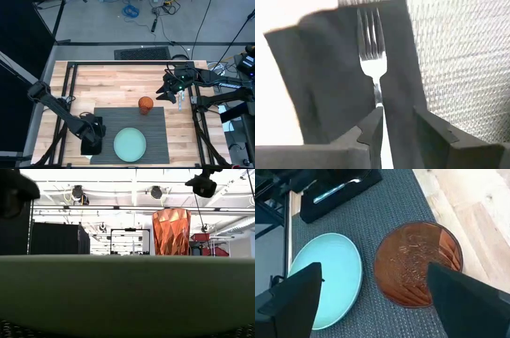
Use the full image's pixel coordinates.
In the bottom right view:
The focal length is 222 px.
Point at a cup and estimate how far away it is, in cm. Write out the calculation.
Pixel: (419, 264)
Edges: (385, 296), (446, 228)
Size in pixels = sqrt((446 - 385)^2 + (296 - 228)^2) = 91 px
True size: about 8.8 cm
Depth = focal length * true size / size in pixels = 222 * 8.8 / 91 = 21.5 cm
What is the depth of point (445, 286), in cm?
8.8
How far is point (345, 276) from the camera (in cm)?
44.3
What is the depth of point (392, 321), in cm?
36.2
